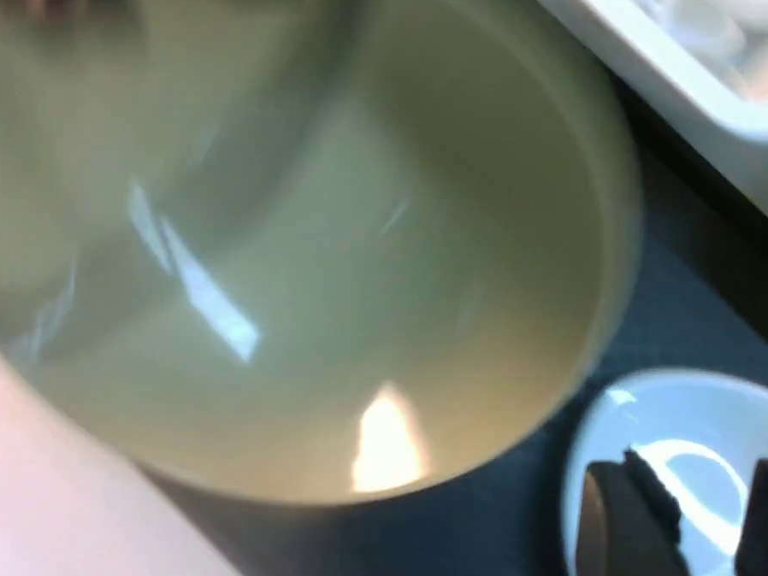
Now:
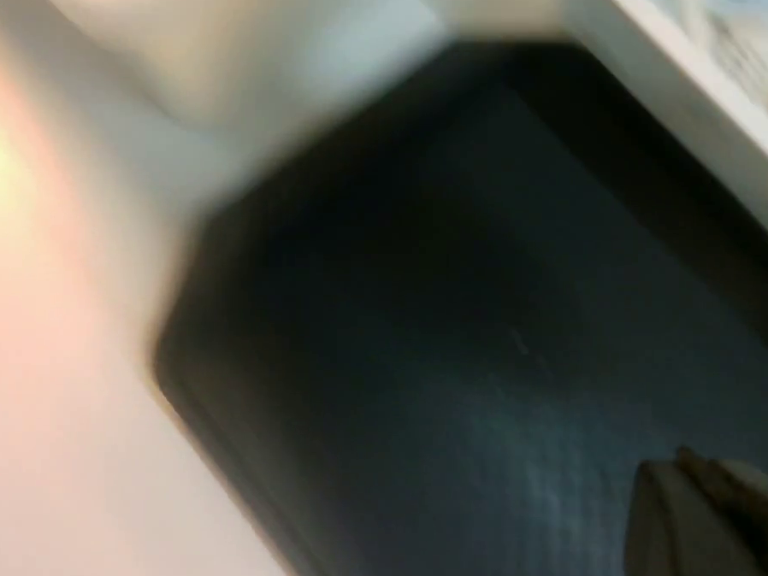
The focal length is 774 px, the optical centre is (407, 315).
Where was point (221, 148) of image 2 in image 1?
hidden
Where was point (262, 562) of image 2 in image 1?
[179, 548]
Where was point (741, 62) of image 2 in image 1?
out of view
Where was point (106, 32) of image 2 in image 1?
out of view
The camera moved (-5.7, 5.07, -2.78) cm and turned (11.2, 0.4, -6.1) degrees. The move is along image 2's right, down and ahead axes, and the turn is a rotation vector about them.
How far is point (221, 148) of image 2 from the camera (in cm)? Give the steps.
In image 1: hidden, so can't triangulate
Depth ≈ 43.4 cm
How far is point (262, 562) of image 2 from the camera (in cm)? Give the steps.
In image 1: (179, 548)
Lens distortion: small
With the camera's turn undone = (179, 548) rotated by (-11.2, -0.4, 6.1) degrees = (121, 697)
Parallax in x = 121 − 262 = -141 px
Pixels from centre = 121 − 407 = -286 px
Depth = (focal length × move right − pixels from centre × move ahead) ÷ parallax = (774 × (-5.7) − (-286) × (-2.78)) ÷ (-141) = (-4411.8 − 795.08) ÷ (-141) = -5206.88 ÷ (-141) = 36.9 cm
